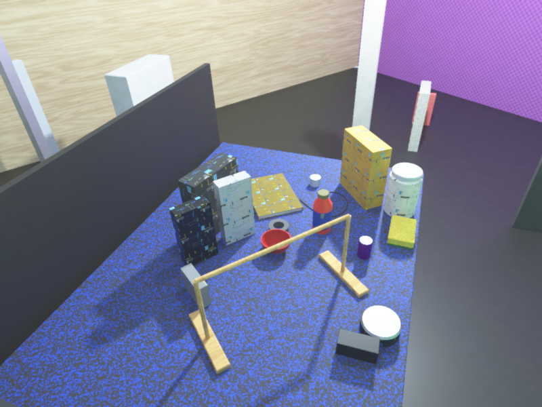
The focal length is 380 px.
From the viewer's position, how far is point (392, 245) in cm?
102.0

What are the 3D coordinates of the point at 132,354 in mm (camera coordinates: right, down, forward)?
(-290, 316, 789)

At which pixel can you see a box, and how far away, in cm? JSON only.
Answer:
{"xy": [234, 207], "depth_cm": 99.3}

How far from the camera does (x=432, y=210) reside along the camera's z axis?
8.371 feet

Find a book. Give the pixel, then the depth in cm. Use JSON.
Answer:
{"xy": [274, 197], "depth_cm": 120.3}

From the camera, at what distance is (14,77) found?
1569mm

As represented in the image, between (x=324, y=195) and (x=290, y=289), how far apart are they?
10.53 inches

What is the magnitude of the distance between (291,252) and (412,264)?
312mm

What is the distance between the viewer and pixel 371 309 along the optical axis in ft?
2.680

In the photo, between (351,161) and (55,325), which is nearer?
(55,325)

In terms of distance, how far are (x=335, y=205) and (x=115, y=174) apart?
64.7 cm

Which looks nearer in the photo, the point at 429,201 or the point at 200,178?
the point at 200,178

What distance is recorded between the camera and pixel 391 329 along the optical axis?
776 millimetres

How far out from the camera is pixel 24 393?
28.77 inches

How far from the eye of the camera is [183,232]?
913 mm

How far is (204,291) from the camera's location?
33.55 inches

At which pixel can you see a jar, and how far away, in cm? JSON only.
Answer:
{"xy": [403, 190], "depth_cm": 104.7}

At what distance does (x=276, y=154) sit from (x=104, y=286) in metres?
0.775

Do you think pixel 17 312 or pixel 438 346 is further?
pixel 438 346

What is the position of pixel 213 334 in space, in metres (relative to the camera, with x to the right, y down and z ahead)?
(-0.124, 0.281, 0.807)
